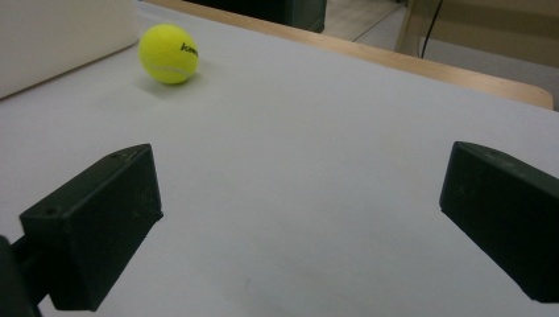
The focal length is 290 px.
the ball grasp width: 6.3cm
